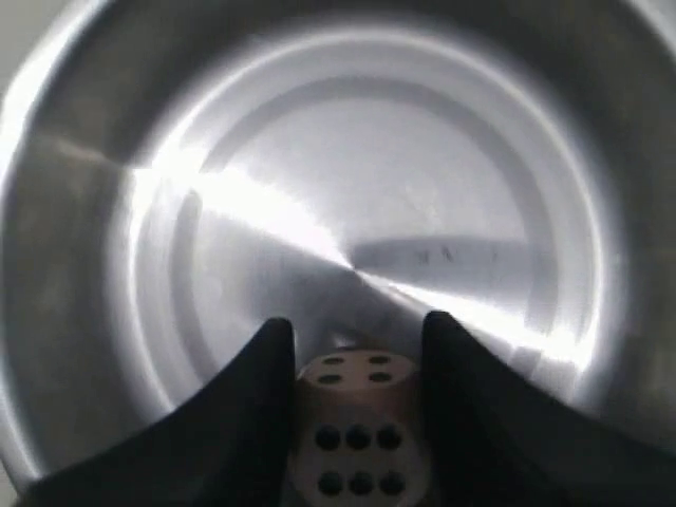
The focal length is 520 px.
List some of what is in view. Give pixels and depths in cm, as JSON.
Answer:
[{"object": "die", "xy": [357, 432], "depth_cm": 10.0}]

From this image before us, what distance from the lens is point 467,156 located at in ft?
0.515

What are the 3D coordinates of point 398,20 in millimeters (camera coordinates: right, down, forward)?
(18, -62, 153)

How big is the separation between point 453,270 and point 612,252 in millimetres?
43

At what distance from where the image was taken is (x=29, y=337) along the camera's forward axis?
130 mm

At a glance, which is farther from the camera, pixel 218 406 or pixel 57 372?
pixel 57 372

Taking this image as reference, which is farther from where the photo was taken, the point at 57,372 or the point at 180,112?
the point at 180,112

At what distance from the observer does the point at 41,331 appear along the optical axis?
135 mm

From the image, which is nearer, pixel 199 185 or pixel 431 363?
pixel 431 363

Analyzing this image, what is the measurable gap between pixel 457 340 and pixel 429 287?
2.28 inches

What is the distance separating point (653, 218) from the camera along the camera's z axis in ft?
0.431

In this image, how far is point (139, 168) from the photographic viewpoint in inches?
6.25

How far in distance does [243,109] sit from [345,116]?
0.032 metres

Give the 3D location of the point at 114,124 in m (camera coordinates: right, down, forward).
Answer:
(-0.062, -0.030, 0.147)

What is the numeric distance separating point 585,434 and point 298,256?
0.344ft

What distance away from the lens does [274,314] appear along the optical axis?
0.160 m

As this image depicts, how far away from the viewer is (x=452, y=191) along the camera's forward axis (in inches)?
6.19

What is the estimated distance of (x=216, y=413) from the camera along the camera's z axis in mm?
76
